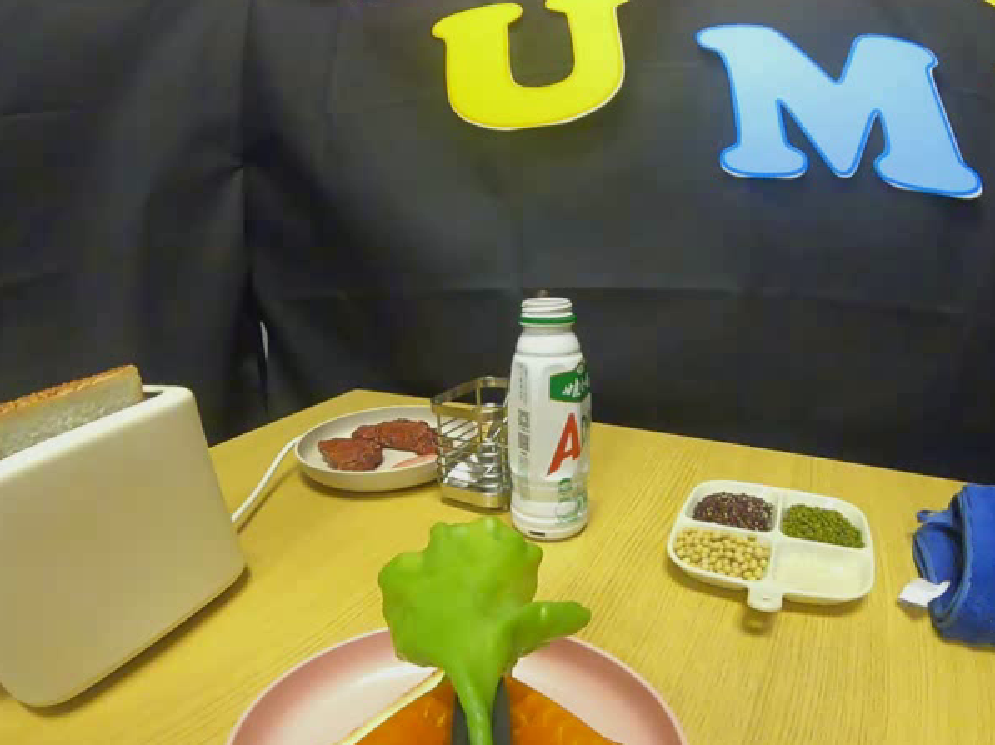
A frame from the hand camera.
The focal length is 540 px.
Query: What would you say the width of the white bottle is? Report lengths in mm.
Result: Best guess: 59 millimetres.
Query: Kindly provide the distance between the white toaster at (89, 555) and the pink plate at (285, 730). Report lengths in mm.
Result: Approximately 161 millimetres.
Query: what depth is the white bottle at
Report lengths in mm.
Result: The camera is 378 millimetres from the white bottle.
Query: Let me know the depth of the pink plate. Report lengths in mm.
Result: About 223 millimetres.
